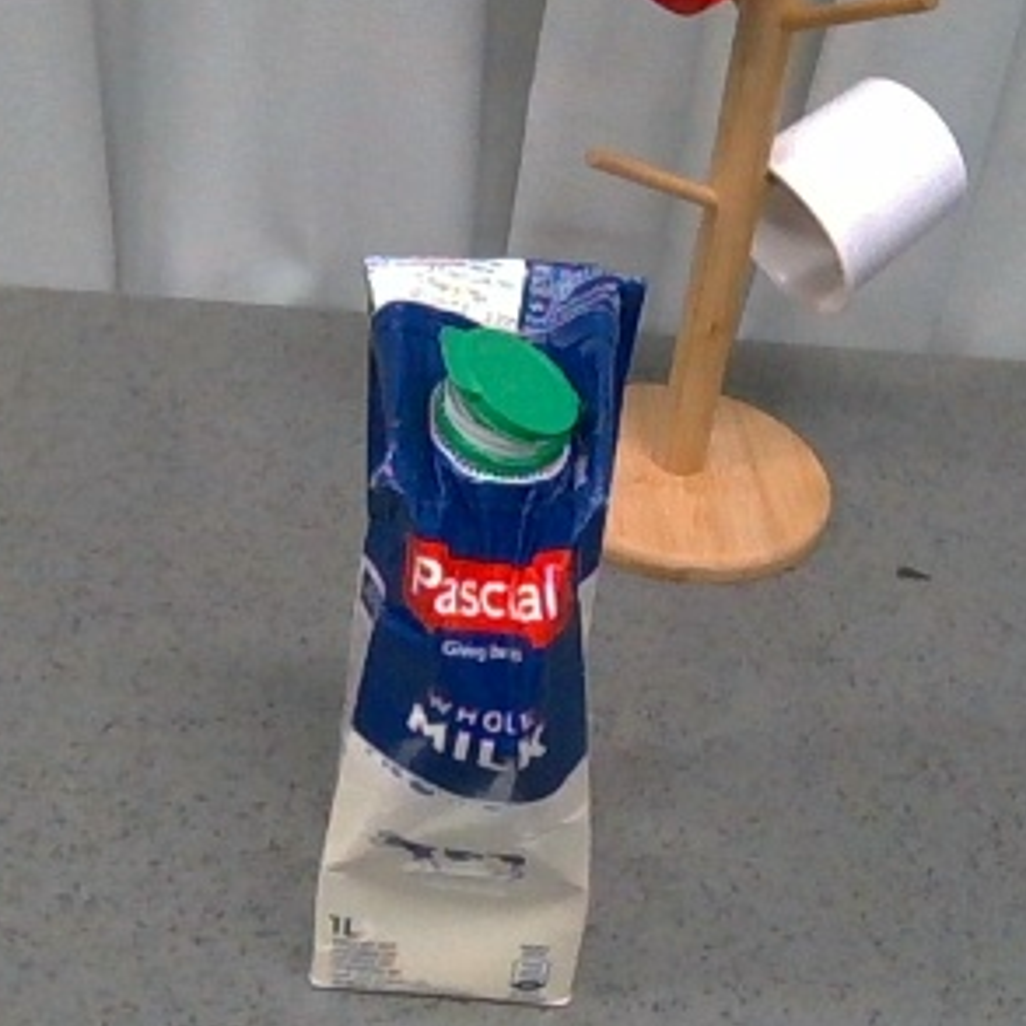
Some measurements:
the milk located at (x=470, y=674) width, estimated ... 5.3 centimeters.
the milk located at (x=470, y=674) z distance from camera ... 29.8 centimeters.
